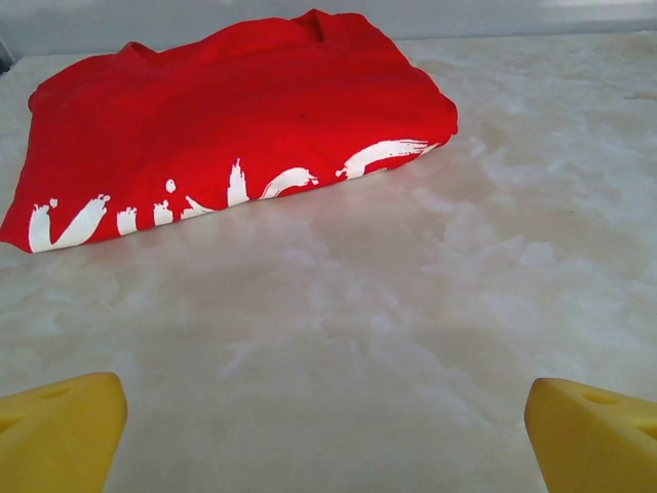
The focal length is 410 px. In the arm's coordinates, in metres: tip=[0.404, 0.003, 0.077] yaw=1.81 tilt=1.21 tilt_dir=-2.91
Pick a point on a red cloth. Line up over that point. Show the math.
Red cloth: pixel (268, 108)
Spot straight below the gripper: (324, 471)
Gap right in the image ≈ -0.030 m
Gap up in the image ≈ 0.165 m
Image right, in the arm's axes = (cos(yaw), sin(yaw)) = (cos(1.81), sin(1.81)) = (-0.237, 0.972)
Image up, in the arm's axes = (-sin(yaw), cos(yaw)) = (-0.972, -0.237)
Move = gap right × image right + gap up × image up = -0.030 × (-0.237, 0.972) + 0.165 × (-0.972, -0.237) = (-0.153, -0.068) m
Goal = tip + move = (0.404, 0.003) + (-0.153, -0.068) = (0.251, -0.065) m
Distance to move = √((-0.153)² + (-0.068)²) = 0.167 m
Lined up to begin with (within 0.02 m)? 0.167 ≥ 0.02, so no
